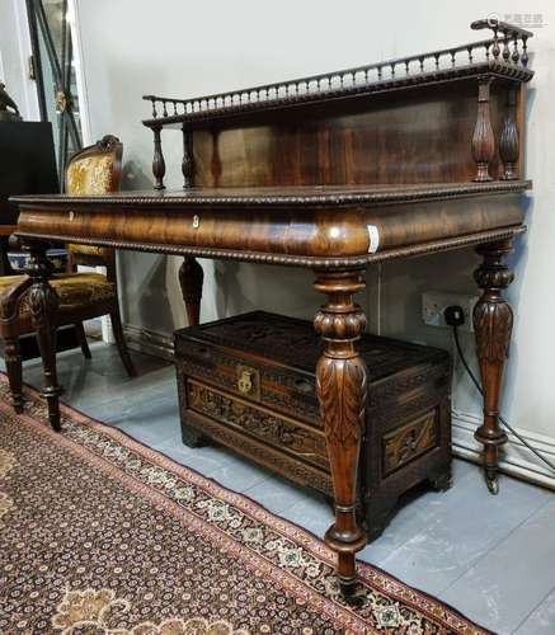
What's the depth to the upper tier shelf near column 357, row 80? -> 2.66 meters
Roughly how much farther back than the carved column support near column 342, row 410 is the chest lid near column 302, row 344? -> 0.58 meters
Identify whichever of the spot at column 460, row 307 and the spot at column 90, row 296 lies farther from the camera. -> The spot at column 90, row 296
